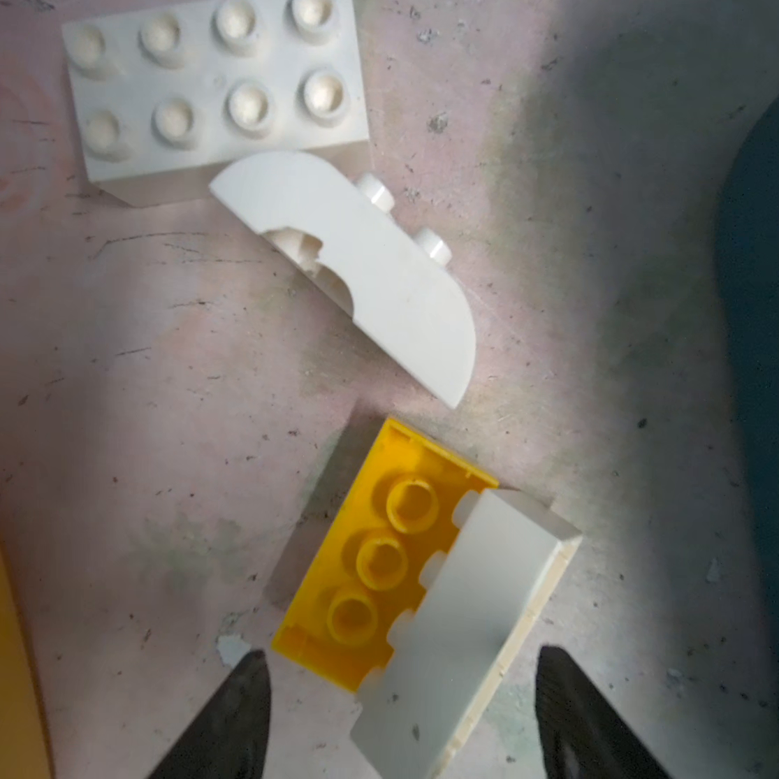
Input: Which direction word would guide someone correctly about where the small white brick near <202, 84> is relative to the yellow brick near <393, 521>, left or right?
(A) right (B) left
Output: (B) left
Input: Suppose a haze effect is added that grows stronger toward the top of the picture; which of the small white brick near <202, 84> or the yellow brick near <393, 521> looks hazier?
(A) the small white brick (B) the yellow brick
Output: (A) the small white brick
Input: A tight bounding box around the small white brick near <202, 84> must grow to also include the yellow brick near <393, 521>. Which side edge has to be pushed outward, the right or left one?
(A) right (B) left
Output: (A) right
